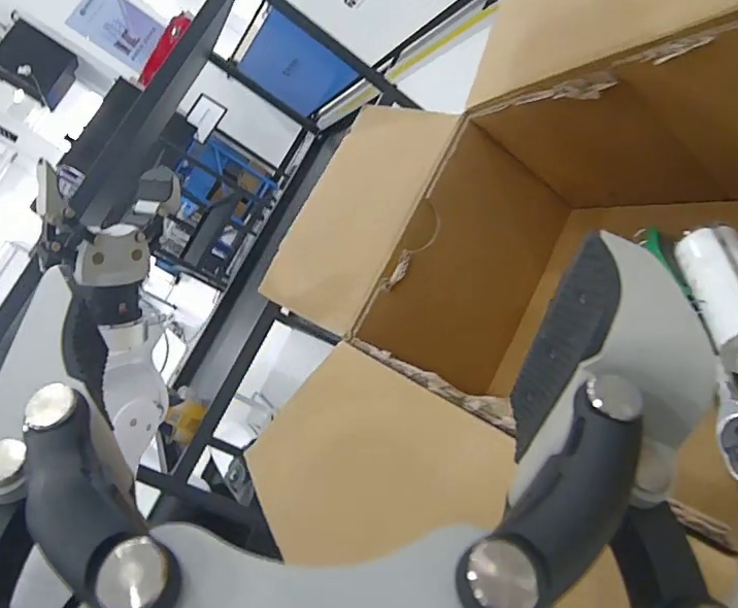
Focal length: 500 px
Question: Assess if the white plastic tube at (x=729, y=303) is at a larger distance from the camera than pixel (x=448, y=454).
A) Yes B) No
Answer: A

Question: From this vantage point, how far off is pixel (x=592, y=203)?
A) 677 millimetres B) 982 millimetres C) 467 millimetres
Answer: C

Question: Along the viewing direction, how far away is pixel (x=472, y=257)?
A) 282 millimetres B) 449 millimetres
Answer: B

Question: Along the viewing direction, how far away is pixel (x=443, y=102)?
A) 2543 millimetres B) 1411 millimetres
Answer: A

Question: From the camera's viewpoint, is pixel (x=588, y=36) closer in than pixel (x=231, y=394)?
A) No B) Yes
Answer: B

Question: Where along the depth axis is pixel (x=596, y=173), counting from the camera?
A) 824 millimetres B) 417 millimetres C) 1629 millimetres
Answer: B

